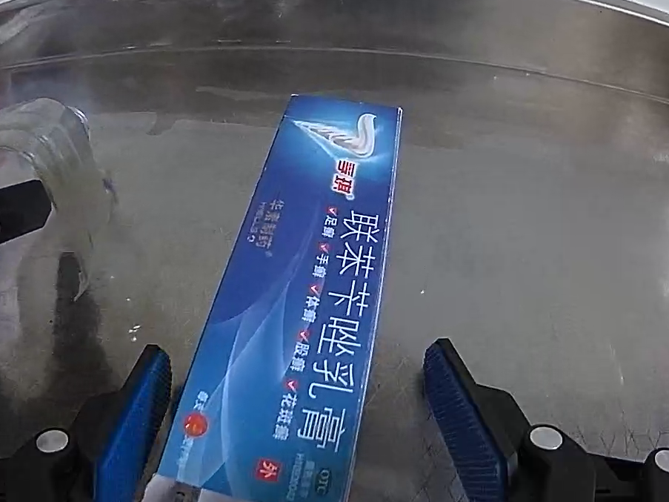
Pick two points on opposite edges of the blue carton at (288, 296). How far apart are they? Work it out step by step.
Real span ≈ 3.9 cm
Endpoints: (221, 280), (377, 317)
Span in pixels = √((377 − 221)² + (317 − 280)²) = 160 px
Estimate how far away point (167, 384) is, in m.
0.11
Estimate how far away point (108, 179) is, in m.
0.18
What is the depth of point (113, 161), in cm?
19.1
